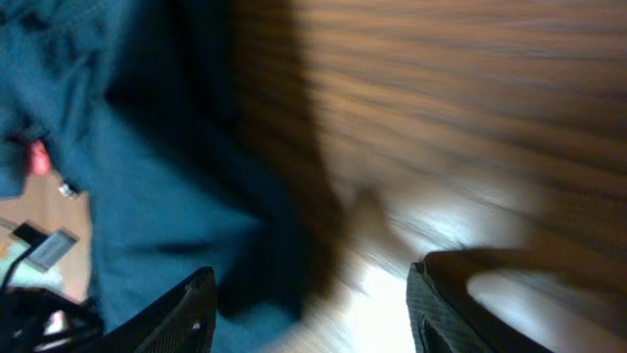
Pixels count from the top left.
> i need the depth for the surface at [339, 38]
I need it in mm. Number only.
108
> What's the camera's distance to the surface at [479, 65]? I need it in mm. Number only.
78
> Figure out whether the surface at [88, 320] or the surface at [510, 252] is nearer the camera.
surface at [510, 252]
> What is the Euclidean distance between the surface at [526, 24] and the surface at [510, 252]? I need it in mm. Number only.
53
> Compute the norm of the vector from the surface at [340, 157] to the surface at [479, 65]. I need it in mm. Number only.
50
